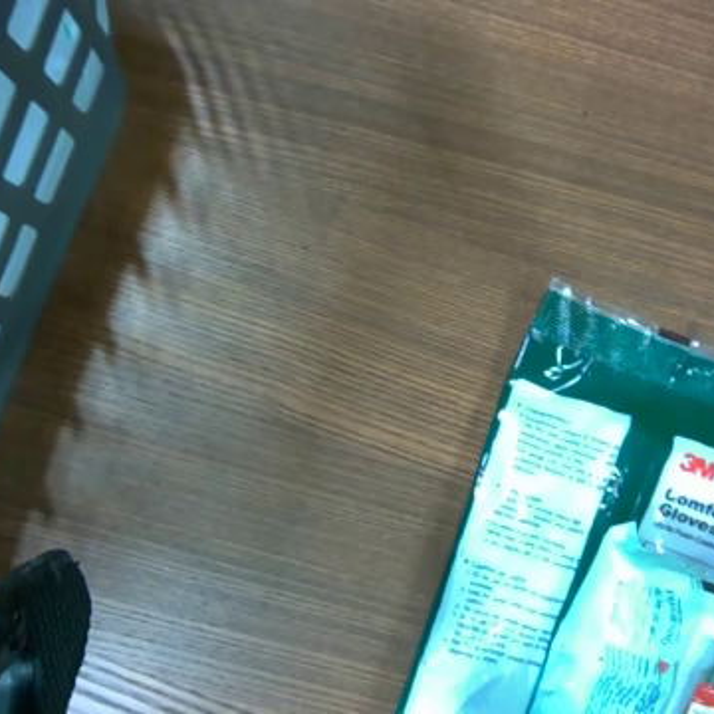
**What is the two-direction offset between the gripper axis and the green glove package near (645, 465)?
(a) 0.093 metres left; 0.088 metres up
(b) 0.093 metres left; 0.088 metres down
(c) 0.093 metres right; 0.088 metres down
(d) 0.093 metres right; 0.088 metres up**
(c)

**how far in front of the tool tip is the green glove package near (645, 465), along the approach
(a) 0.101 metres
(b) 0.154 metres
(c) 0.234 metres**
(b)

